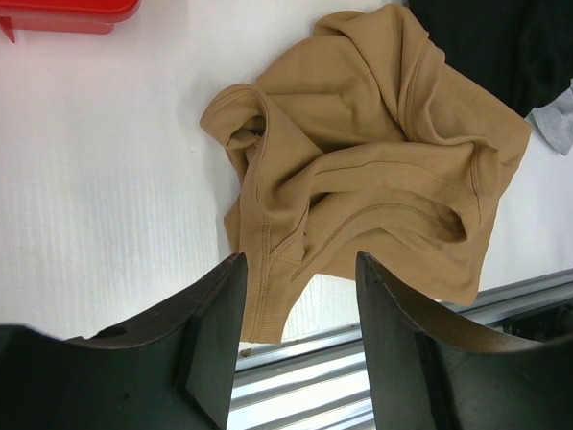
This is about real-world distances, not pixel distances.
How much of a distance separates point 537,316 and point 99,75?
0.524 meters

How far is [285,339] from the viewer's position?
1.083 ft

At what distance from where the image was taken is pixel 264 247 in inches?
10.72

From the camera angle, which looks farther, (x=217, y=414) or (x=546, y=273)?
(x=546, y=273)

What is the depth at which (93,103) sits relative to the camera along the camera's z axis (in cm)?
26.4

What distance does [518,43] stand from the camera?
342 mm

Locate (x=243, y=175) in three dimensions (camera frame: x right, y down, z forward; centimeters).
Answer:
(-3.3, -3.1, 29.3)

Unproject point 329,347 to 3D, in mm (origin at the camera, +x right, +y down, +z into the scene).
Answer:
(40, 124, 349)

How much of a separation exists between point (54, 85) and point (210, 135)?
10.8 centimetres

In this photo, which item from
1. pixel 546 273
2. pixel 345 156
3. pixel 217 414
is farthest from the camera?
pixel 546 273

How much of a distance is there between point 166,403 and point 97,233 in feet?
0.765

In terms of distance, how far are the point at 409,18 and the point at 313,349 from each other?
0.303 m

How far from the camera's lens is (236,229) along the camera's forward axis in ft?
0.948

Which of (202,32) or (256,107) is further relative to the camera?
(202,32)

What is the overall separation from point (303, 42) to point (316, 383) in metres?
0.297

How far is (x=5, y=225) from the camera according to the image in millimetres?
249

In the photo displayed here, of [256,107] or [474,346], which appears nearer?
[474,346]

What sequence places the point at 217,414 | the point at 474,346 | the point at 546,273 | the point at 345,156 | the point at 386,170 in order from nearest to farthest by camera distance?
the point at 474,346, the point at 217,414, the point at 345,156, the point at 386,170, the point at 546,273

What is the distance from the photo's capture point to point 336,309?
13.68 inches

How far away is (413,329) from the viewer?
0.244 ft

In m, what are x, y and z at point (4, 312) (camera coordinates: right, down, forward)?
(-0.187, 0.065, 0.251)

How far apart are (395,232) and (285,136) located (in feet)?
0.503

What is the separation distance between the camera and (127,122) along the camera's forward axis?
273 mm
